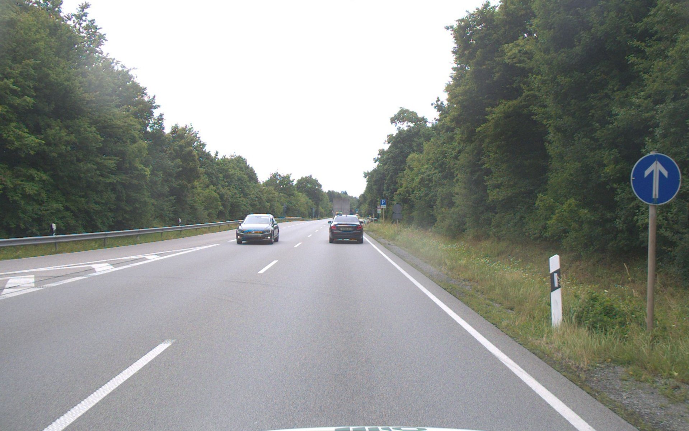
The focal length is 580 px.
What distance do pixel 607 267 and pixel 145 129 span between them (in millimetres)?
36443

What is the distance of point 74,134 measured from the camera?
30273mm

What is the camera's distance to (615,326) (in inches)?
275

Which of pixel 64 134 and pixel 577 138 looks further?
pixel 64 134

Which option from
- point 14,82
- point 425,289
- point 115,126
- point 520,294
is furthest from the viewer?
point 115,126

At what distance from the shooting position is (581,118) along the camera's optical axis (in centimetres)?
1416

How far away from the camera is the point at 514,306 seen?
977 centimetres

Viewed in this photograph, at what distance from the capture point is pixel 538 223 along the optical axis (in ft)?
65.9

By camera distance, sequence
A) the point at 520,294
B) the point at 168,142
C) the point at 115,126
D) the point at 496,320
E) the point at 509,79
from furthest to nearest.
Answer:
1. the point at 168,142
2. the point at 115,126
3. the point at 509,79
4. the point at 520,294
5. the point at 496,320

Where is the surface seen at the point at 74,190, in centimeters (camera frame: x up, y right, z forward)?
(110, -1440, 3029)

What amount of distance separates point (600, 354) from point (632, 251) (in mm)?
9712

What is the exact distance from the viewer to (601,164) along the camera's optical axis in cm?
1361

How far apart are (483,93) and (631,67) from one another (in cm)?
927

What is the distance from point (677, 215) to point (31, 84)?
92.3 feet

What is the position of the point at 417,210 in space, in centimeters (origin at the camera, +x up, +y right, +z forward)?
(15, 681, 5823)

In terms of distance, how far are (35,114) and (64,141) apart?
5.89ft

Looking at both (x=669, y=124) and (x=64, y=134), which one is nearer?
(x=669, y=124)

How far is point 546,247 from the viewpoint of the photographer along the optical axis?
20642mm

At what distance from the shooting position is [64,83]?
96.0 ft

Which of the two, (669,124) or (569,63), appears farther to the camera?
(569,63)

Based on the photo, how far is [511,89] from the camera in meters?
24.6

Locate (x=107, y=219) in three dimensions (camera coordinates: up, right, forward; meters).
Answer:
(-0.41, -14.61, 34.85)

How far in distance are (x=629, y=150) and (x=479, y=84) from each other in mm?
9416
